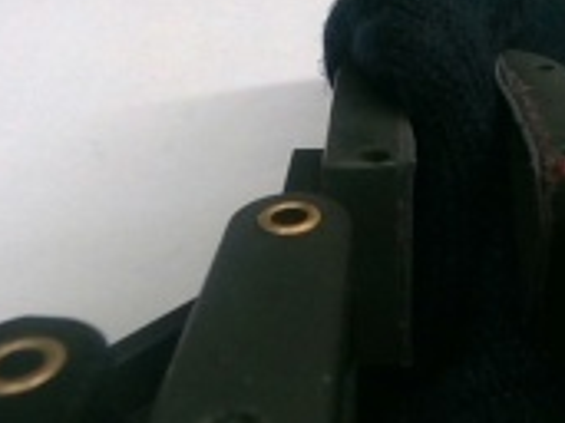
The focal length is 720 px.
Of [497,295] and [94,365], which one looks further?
[497,295]

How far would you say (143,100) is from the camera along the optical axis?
0.566 feet

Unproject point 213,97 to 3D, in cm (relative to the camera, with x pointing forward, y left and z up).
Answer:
(17.4, 1.6, 2.7)

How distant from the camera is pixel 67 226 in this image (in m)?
0.154

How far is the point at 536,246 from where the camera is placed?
0.083 metres

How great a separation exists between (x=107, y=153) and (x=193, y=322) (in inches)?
4.15

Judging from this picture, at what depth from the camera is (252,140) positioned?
0.551 feet

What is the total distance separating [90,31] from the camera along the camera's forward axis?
18.3 cm

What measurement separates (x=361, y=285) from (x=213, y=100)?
0.323ft

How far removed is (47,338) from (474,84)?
61 millimetres

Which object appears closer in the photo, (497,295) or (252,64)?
(497,295)

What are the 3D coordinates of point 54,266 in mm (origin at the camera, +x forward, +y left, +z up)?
(149, 43, -10)

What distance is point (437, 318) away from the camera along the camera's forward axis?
94mm

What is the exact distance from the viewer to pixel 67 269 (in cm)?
14.9

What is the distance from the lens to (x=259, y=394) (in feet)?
0.186

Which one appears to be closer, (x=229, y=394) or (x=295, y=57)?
(x=229, y=394)

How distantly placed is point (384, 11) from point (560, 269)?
4.3 centimetres

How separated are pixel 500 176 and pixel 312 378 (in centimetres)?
5.1

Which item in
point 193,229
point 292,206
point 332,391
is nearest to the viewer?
point 332,391

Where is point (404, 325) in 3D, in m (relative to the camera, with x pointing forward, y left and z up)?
(0.086, -0.015, -0.014)

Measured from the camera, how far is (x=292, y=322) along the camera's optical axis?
0.064 meters

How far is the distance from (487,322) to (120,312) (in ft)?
0.250

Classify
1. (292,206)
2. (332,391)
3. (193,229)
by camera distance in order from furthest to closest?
1. (193,229)
2. (292,206)
3. (332,391)
